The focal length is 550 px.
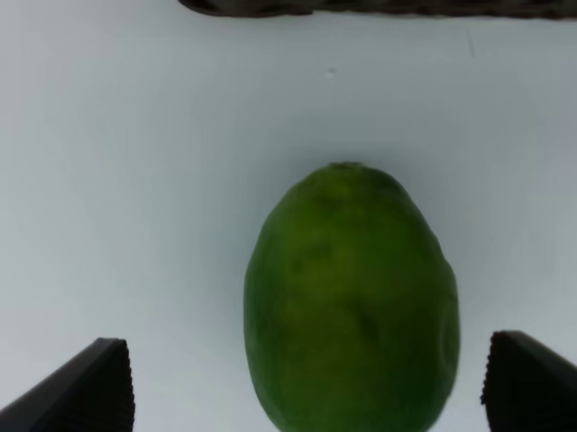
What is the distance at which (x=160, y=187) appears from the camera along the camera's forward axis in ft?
0.562

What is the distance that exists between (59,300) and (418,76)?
0.131 meters

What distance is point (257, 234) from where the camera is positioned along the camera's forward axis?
171mm

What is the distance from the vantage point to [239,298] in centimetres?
17.1

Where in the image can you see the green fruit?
(352, 307)

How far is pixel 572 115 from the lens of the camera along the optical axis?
169 mm

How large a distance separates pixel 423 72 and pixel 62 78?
112mm

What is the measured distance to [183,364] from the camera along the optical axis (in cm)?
17.0

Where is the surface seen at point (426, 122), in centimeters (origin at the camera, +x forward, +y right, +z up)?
(17.0, 4.3, 2.8)

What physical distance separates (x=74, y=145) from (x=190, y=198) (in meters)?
0.040

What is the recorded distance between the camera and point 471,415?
6.60 inches

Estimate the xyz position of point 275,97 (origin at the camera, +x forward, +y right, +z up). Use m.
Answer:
(0.171, -0.004, 0.036)

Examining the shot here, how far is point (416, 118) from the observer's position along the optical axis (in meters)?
0.170

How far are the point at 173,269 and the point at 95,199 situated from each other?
0.107 ft

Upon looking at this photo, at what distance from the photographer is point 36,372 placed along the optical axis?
0.562ft
